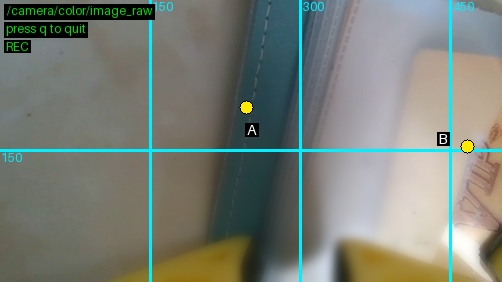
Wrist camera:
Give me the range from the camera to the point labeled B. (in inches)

4.2in from the camera.

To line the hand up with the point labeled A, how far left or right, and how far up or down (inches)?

Shift 0.4in left and 1.6in up.

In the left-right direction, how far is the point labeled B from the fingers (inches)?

2.0in right to line up with the point labeled B.

